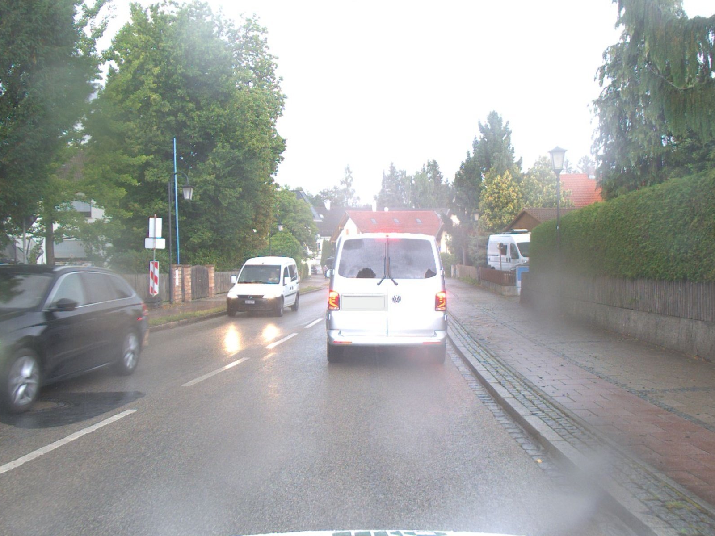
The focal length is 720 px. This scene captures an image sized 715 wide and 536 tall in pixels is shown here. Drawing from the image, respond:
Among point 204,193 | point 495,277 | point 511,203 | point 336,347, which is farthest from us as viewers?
point 511,203

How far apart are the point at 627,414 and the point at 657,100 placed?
7271 millimetres

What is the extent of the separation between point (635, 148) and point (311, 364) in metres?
12.1

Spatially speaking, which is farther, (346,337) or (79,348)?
(346,337)

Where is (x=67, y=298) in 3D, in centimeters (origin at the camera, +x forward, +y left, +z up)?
(857, 346, -35)

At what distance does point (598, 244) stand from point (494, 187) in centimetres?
3113

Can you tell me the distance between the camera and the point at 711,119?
11.5 meters

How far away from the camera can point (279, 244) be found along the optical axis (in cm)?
6399

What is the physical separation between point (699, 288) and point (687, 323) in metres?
0.58

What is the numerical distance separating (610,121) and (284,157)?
3010 cm

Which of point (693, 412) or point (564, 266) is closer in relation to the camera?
point (693, 412)

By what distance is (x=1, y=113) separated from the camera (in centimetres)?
1402

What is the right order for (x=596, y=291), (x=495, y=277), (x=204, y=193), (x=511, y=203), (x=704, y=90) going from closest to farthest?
1. (x=704, y=90)
2. (x=596, y=291)
3. (x=204, y=193)
4. (x=495, y=277)
5. (x=511, y=203)

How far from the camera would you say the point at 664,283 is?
11.9m

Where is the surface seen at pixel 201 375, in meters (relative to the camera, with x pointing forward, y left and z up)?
(9.93, 2.15, -1.41)

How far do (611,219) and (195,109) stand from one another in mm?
22572

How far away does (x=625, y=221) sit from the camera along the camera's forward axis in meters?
13.4

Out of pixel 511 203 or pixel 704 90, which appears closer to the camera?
pixel 704 90

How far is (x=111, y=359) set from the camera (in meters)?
9.18

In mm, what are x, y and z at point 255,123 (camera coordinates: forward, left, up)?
(38255, 5436, 7320)

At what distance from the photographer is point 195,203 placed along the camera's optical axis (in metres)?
30.9

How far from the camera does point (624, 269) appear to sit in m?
13.6

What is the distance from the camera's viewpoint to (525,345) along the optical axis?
1271cm
